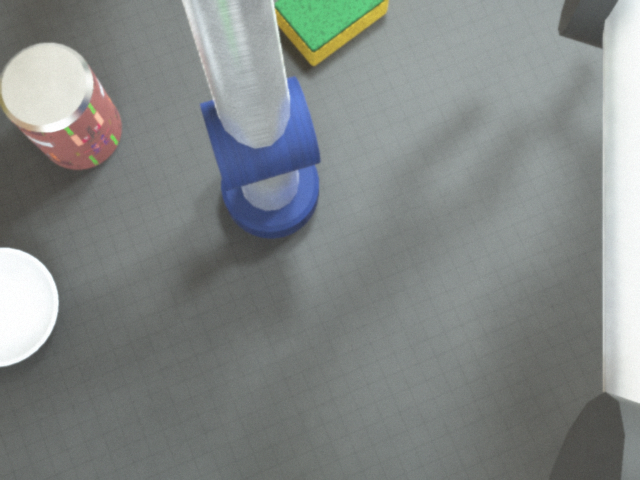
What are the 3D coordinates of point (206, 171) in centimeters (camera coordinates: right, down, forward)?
(-10.1, -6.1, 76.8)

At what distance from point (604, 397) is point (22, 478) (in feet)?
1.842

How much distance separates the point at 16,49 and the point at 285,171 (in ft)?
1.126

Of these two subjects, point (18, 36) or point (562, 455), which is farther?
point (18, 36)

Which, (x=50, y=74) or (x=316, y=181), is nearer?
(x=50, y=74)

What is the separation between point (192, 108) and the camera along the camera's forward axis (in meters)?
0.780

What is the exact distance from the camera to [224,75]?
50.6 centimetres

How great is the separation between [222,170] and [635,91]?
28.5 centimetres

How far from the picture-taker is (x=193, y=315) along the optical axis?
0.742 m

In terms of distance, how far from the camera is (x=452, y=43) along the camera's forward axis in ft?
2.607

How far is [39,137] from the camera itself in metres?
0.678

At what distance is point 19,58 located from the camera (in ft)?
2.204

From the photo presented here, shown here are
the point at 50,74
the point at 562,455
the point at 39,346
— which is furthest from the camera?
the point at 39,346

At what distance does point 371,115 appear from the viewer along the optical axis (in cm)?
78.0

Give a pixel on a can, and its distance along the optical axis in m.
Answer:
[60,105], 0.664 m

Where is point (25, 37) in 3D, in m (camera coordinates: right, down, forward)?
(-0.271, -0.187, 0.794)

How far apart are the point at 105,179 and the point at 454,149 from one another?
31.3 centimetres

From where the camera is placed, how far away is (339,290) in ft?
2.451
